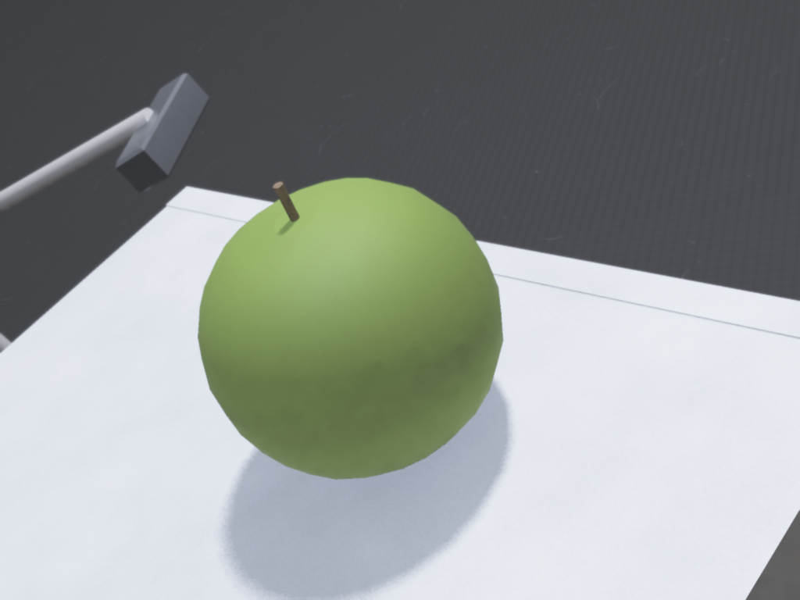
Would you say the spot at (165,366) sits under 70 centimetres away from the camera? Write 1 for yes and 0 for no.
1
Measure how much further back the spot at (415,187) is relative to the spot at (694,507). In cm, please.
84.7 centimetres
what is the distance from camera to the spot at (137,225) minus the distance to the spot at (0,335)
In cm, please.
37.4 centimetres
distance camera the spot at (144,241)
In cm, please.
46.6 centimetres
From the spot at (165,366), how far is the spot at (137,225), in cm?
90.2 centimetres
